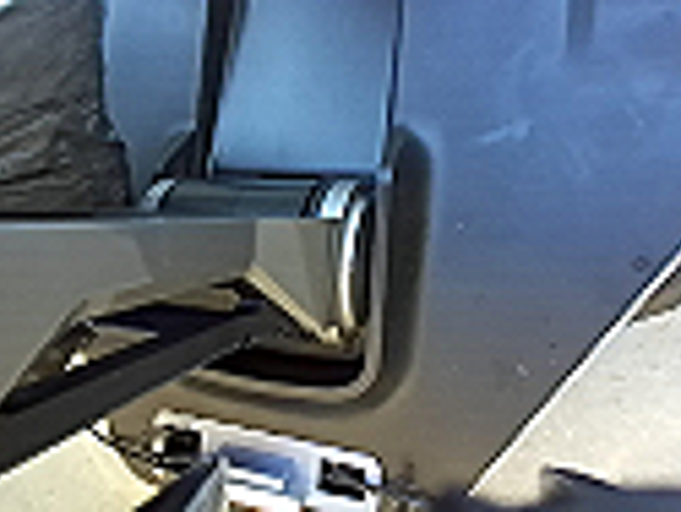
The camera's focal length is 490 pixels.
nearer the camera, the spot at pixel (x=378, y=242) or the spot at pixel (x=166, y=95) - The spot at pixel (x=378, y=242).
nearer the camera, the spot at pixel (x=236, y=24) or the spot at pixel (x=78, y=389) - The spot at pixel (x=78, y=389).
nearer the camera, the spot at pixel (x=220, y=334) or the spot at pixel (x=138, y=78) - The spot at pixel (x=220, y=334).
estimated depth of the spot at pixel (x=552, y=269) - 0.374 meters.
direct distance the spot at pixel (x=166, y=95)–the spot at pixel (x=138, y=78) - 0.035 meters.
